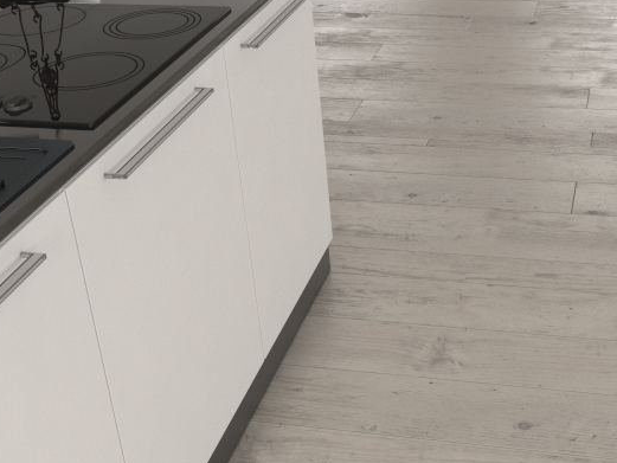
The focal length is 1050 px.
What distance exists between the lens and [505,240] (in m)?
3.03

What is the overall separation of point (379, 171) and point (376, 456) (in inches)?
55.8

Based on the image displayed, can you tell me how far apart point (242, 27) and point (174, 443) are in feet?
2.78

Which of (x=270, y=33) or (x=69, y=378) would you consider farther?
(x=270, y=33)

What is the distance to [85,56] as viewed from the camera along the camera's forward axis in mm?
2017

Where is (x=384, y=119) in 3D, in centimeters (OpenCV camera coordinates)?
(28, -42, 390)

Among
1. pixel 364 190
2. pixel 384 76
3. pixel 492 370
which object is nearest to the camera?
pixel 492 370

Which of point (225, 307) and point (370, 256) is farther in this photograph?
point (370, 256)

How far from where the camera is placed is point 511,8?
4959mm

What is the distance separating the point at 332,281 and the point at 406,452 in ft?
2.46

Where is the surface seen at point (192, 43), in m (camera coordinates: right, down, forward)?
(-0.22, -0.37, 2.06)

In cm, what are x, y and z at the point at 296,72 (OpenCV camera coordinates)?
(-3, -38, 254)

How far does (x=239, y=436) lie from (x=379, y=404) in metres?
0.33

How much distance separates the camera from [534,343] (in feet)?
8.46

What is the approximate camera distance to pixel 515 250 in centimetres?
298

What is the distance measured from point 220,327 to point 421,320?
71cm

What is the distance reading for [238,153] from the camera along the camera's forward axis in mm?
2216

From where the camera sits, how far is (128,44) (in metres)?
2.06

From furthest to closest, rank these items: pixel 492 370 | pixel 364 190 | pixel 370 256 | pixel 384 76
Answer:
pixel 384 76, pixel 364 190, pixel 370 256, pixel 492 370

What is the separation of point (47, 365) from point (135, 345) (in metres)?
0.27

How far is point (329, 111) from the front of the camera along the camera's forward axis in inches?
158

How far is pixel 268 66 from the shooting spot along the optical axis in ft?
7.71
